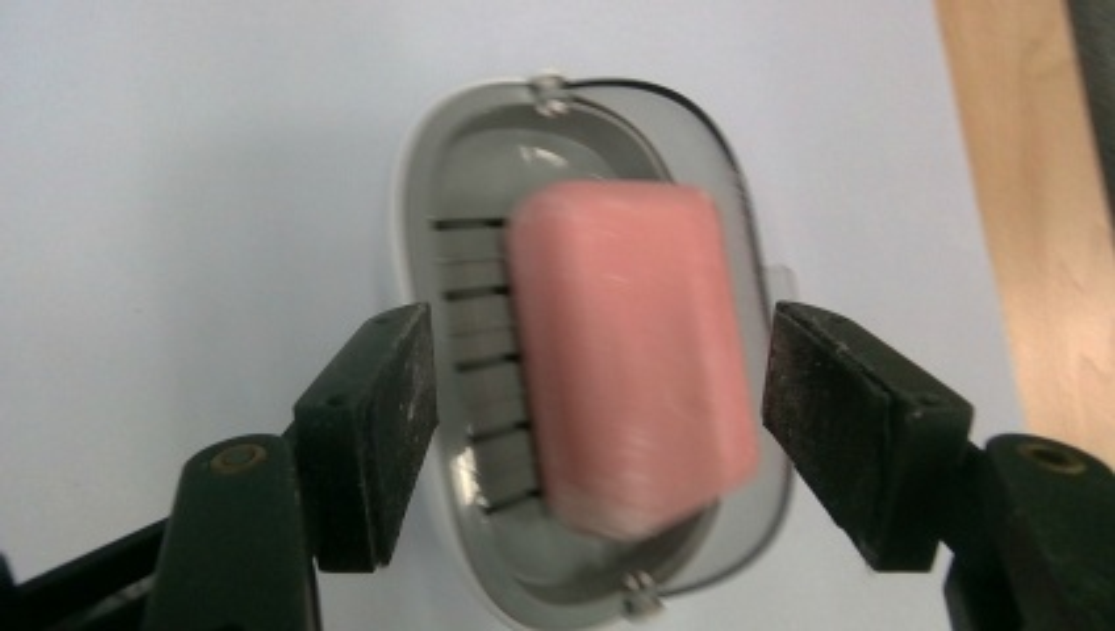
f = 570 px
**What's the span of the pink soap bar along its longest direction? Measure in metres. Digits only.**
0.075

**Edge to edge, how wide is the pink soap bar? Measure in metres. Digits only.**
0.049

**distance from camera to the pink soap bar? Measure in metres. Digits only.**
0.121

